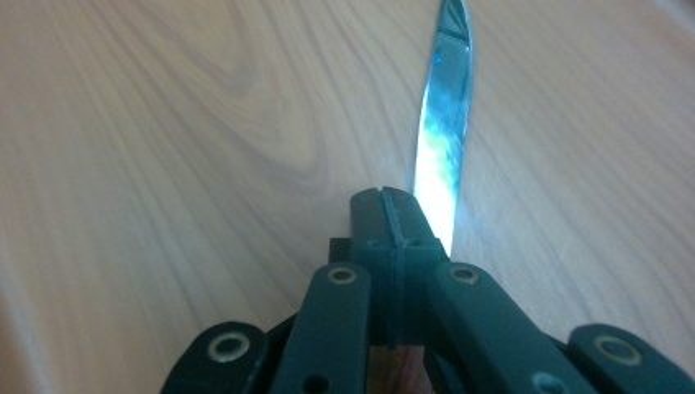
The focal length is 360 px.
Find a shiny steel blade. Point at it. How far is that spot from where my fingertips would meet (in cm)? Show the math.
Where the fingertips would meet: pixel (375, 217), depth ≈ 11.2 cm
Shiny steel blade: pixel (443, 140), depth ≈ 12.0 cm
Ahead = object depth − fingertip depth = 12.0 − 11.2 = 0.8 cm
Right of the fingertips ≈ 2.4 cm
Down from the fingertips ≈ -2.5 cm
Total distance = √(ahead² + right² + down²) = √(0.8² + 2.4² + (-2.5)²) = 3.6 cm
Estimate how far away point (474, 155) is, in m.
0.119
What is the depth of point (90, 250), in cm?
12.9
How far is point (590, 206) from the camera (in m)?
0.111
